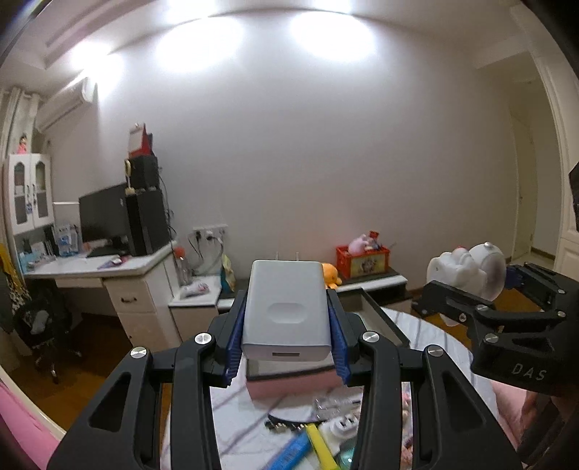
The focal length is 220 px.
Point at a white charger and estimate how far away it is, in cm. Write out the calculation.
Pixel: (286, 322)
Endpoints: (245, 310), (328, 311)
Span in pixels = √((328 − 245)² + (311 − 310)²) = 83 px
True span ≈ 3.7 cm
Distance from the camera = focal length × true span / span in pixels = 220 × 3.7 / 83 = 9.8 cm
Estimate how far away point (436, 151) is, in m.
1.467
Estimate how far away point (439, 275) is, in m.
0.122
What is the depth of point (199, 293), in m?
1.233
